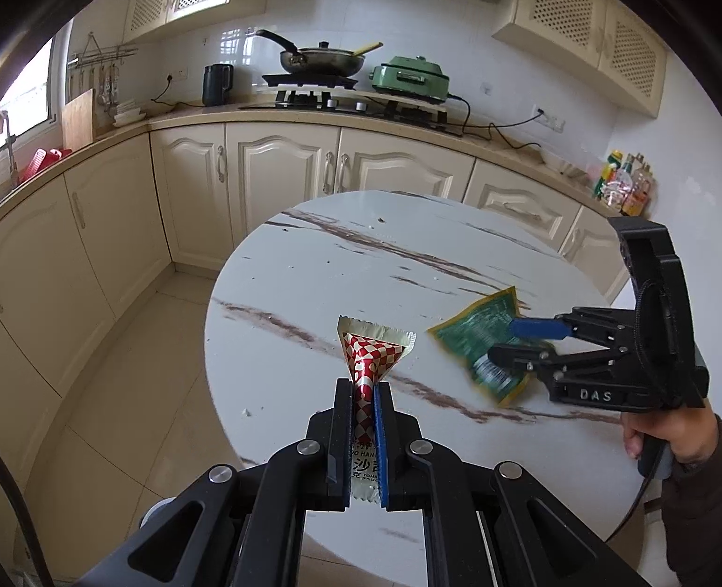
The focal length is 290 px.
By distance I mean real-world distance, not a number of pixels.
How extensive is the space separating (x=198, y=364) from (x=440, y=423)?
109.3 cm

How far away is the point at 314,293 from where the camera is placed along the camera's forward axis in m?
0.336

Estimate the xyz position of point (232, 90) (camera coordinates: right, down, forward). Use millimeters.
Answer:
(-691, -1111, 1260)

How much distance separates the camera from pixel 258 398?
229mm

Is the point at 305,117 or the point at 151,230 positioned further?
the point at 151,230

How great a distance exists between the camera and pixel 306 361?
0.875ft

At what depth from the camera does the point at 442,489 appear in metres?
0.060

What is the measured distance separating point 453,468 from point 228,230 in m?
1.327

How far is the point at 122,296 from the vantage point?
3.466 ft

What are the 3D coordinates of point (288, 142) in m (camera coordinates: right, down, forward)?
(-0.243, -0.514, 0.917)

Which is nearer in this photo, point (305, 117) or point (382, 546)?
point (382, 546)

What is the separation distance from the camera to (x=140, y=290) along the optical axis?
118.7 cm

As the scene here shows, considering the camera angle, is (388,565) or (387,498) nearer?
(387,498)

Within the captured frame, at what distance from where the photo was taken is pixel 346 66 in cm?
89.8

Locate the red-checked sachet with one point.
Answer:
[369, 358]

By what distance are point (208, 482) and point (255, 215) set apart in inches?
47.22

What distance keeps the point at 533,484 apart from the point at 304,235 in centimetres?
41.4

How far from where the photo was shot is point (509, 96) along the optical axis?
3.633ft
